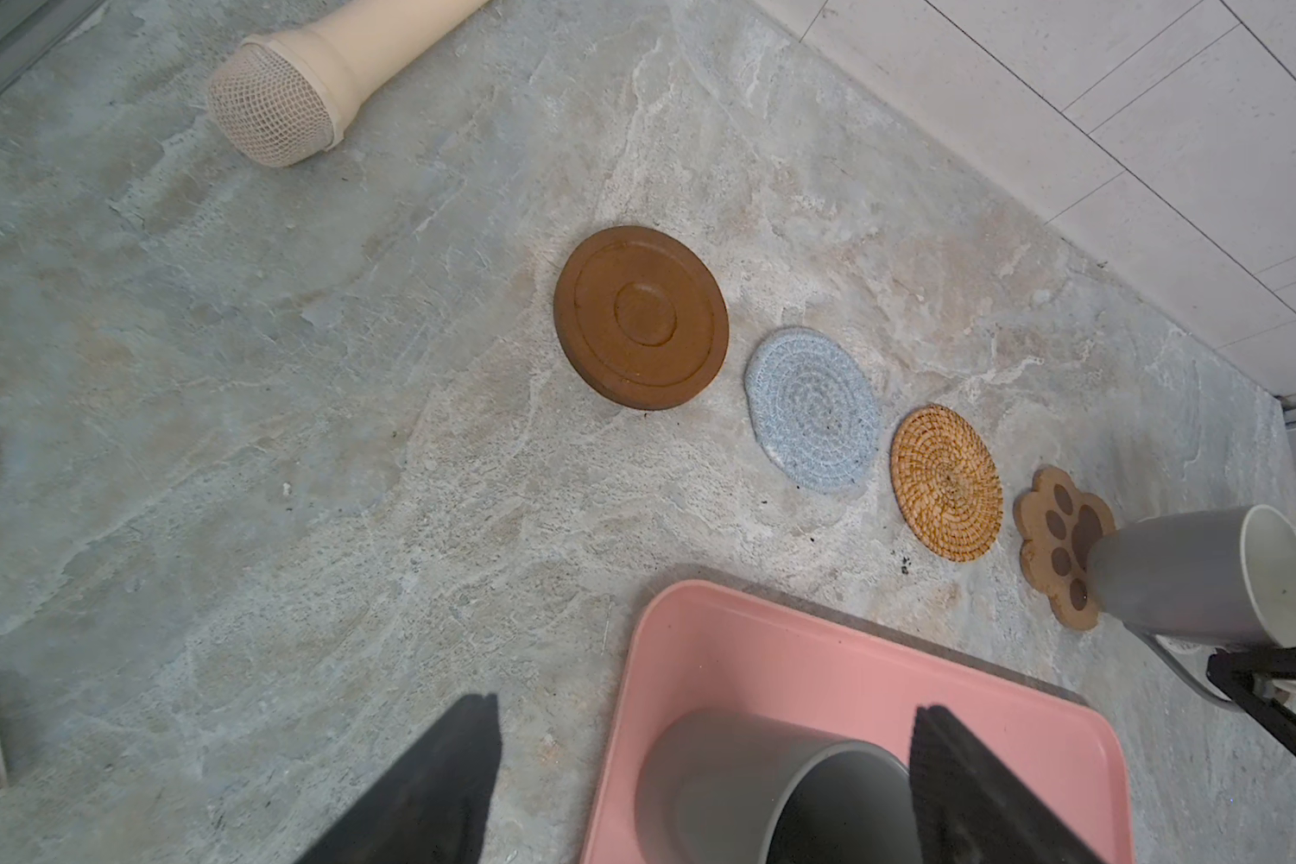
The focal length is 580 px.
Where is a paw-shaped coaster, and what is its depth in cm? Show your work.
Pixel: (1059, 532)
Opposite edges: (1049, 606), (1072, 479)
Apparent size = √((1072 - 1049)² + (606 - 479)²) = 129 px
Actual size ≈ 10.3 cm
Distance from the camera = focal length × actual size / apparent size = 580 × 10.3 / 129 = 46.3 cm
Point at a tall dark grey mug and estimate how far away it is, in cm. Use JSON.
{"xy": [766, 791], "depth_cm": 19.8}
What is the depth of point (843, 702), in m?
0.33
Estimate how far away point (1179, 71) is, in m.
0.49
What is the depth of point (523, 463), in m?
0.30
